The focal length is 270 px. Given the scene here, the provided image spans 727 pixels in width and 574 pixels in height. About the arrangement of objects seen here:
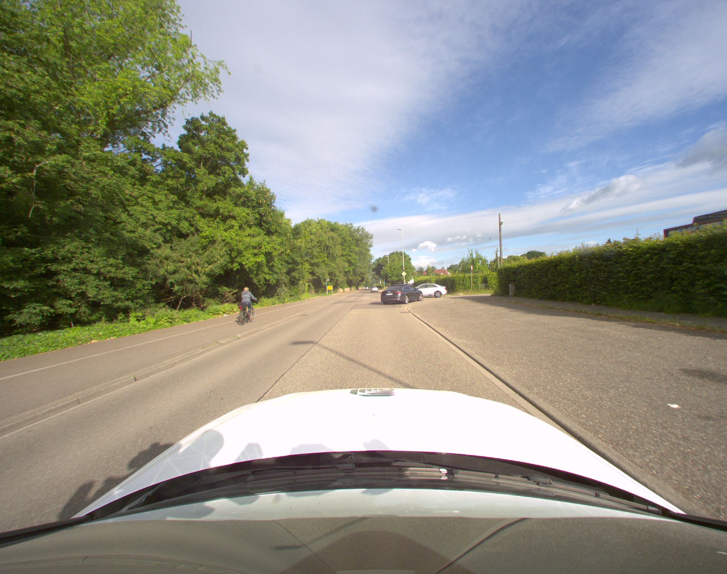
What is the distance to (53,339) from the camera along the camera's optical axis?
8998 mm

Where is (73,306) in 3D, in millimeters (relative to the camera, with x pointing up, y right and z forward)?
(-726, -10267, 9480)

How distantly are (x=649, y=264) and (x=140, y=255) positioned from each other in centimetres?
2049

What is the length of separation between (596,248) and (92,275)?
2001cm

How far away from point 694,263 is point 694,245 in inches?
19.1

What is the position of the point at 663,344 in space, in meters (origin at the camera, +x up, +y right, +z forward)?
(-1.13, 5.68, 5.23)

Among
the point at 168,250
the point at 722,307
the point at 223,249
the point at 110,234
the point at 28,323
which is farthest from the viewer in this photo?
the point at 223,249

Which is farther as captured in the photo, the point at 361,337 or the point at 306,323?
the point at 306,323

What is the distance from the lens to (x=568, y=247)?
539 inches

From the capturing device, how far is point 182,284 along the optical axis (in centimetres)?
1649

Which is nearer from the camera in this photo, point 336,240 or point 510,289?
point 510,289

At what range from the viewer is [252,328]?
11.4 metres

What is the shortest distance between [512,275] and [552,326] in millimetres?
10536

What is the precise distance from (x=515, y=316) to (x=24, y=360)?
14.5 m

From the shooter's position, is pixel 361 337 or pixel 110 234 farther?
pixel 110 234

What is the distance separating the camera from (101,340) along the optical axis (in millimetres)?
9001

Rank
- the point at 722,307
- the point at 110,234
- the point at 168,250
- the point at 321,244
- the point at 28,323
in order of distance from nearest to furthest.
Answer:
the point at 722,307 → the point at 28,323 → the point at 110,234 → the point at 168,250 → the point at 321,244

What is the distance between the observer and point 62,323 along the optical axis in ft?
32.9

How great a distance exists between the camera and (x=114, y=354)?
736 centimetres

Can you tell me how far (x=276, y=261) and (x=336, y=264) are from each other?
30.9 meters

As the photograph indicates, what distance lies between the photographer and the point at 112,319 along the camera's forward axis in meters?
11.9

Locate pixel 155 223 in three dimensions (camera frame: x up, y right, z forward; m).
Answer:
(3.20, -11.10, 14.17)

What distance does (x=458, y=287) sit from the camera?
29.0 m
